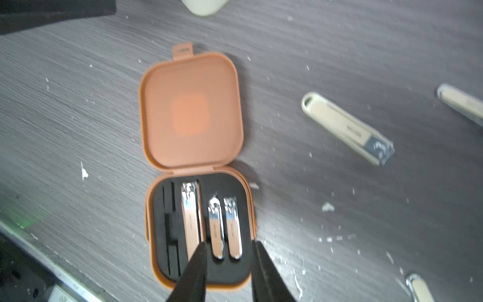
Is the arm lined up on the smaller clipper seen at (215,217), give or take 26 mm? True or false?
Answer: false
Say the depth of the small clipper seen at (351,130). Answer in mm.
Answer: 150 mm
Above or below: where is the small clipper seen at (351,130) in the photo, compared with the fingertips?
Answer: above
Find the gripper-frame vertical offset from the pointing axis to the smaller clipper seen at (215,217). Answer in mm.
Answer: 39 mm down
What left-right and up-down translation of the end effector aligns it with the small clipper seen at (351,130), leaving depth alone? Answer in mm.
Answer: 102 mm right / 36 mm up
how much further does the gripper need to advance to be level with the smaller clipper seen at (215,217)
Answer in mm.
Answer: 58 mm
